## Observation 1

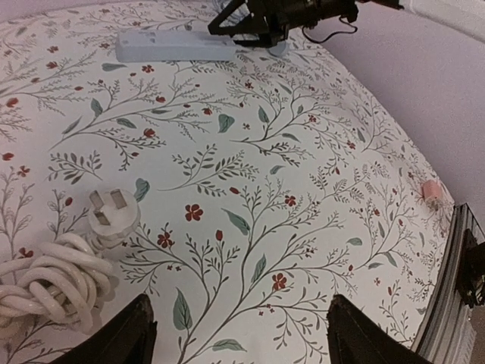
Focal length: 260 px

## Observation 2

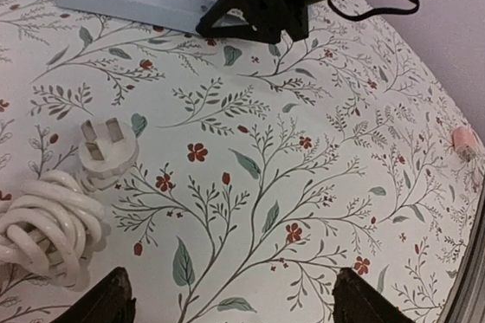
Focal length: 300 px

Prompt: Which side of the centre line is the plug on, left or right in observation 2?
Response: Left

